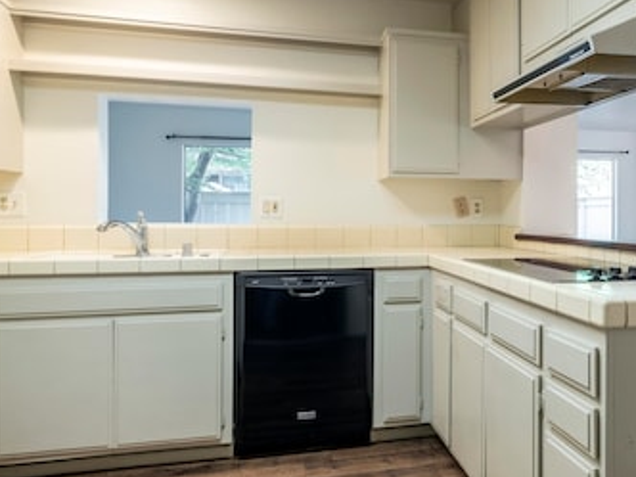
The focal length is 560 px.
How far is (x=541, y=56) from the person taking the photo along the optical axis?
6.79 feet

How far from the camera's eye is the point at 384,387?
272cm

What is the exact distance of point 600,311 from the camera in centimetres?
119

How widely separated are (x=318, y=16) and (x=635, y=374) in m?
2.57

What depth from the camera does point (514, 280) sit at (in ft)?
5.53

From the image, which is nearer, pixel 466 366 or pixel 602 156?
pixel 466 366

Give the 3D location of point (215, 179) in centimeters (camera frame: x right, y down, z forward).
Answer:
(-88, -55, 539)

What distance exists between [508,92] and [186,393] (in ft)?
6.24

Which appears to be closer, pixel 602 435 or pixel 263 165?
pixel 602 435

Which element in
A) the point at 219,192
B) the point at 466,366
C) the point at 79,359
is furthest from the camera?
the point at 219,192

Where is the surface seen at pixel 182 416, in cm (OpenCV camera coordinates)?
(-56, 78, 267)

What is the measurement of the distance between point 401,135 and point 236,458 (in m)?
1.75

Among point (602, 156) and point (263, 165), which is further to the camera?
point (602, 156)

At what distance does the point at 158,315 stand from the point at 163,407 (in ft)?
1.33

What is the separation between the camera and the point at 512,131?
3.01 meters

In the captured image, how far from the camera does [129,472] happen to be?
2676mm

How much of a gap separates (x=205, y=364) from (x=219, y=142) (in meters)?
2.97

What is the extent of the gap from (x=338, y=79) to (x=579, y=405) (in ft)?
7.52

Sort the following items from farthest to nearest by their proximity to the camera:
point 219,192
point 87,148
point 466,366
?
point 219,192 → point 87,148 → point 466,366

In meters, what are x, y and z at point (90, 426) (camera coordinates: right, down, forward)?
(-0.92, 0.78, 2.63)

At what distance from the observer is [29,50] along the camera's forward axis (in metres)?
3.06

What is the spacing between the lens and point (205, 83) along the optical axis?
10.2 feet

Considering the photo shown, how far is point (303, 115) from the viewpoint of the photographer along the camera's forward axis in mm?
3221
